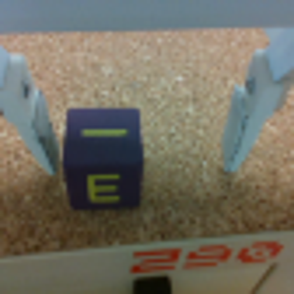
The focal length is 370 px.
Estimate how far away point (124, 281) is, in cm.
20.5
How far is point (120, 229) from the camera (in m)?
0.17
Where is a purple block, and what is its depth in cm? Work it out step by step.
Pixel: (103, 148)
Endpoints: (103, 110), (103, 208)
Apparent size = 208 - 110 = 98 px
Actual size: about 4.6 cm
Depth = focal length * actual size / apparent size = 370 * 4.6 / 98 = 17.4 cm
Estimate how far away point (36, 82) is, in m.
0.24
